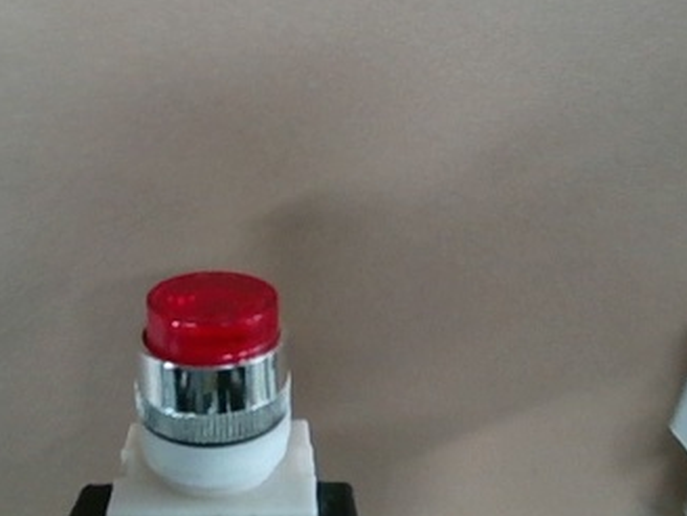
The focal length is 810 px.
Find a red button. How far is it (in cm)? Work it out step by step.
Pixel: (212, 317)
Edges: (147, 318), (277, 318)
Size in pixels = 277 − 147 = 130 px
Actual size ≈ 2.4 cm
Depth = focal length × actual size ÷ size in pixels = 810 × 2.4 ÷ 130 = 15.0 cm
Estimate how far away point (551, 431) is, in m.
0.19
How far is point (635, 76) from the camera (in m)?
0.16
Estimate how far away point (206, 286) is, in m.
0.16
